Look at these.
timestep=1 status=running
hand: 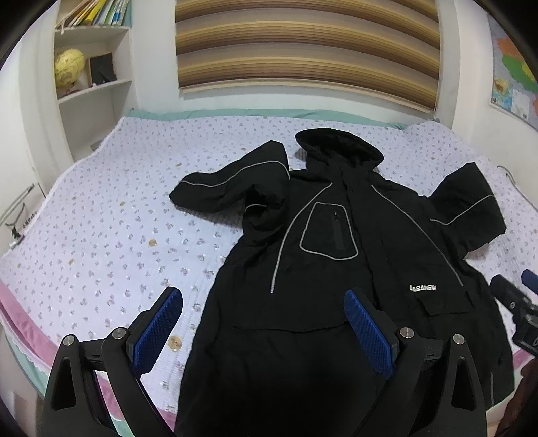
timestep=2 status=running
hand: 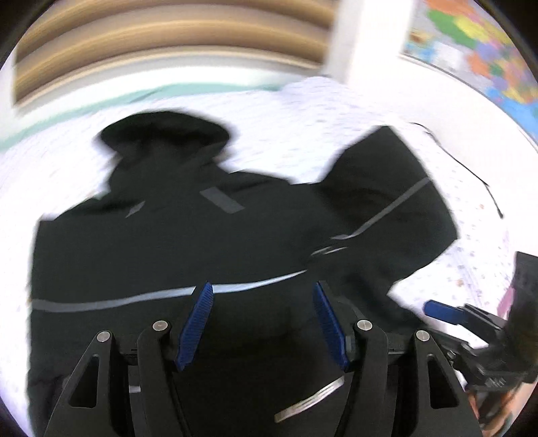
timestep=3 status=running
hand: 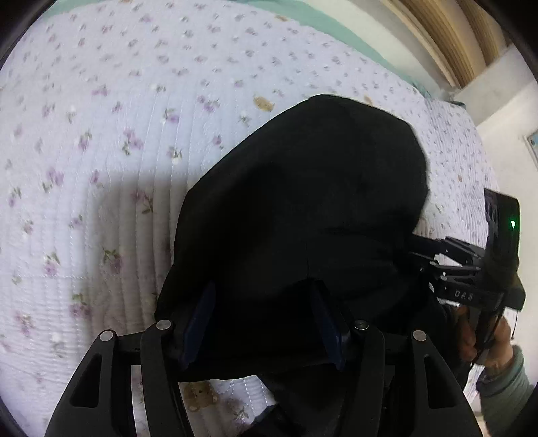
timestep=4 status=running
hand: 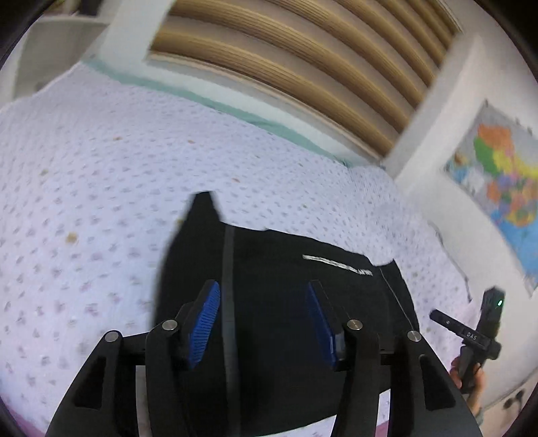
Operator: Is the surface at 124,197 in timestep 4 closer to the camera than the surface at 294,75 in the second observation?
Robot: yes
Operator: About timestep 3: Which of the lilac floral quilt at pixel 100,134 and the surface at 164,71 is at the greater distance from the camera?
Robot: surface at 164,71
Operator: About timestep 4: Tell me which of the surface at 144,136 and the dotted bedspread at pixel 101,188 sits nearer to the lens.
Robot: dotted bedspread at pixel 101,188
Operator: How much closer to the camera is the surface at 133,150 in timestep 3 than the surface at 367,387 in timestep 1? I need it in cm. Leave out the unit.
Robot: 6.5
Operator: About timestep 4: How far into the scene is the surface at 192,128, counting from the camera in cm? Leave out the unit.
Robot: 65.5
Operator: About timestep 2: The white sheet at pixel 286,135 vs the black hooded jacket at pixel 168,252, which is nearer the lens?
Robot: black hooded jacket
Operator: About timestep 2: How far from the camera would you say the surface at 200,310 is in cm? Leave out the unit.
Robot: 9.1
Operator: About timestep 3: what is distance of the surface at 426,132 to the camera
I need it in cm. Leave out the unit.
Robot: 35.4
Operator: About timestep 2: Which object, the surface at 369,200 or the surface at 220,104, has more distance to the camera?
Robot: surface at 220,104
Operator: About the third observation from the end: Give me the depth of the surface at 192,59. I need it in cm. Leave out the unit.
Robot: 57.1
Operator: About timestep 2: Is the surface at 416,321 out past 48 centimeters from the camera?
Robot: no
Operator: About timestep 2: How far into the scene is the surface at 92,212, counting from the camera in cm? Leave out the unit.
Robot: 24.9
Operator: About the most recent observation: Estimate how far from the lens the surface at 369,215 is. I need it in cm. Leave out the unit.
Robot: 86.0
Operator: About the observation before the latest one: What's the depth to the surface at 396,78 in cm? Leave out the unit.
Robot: 31.2
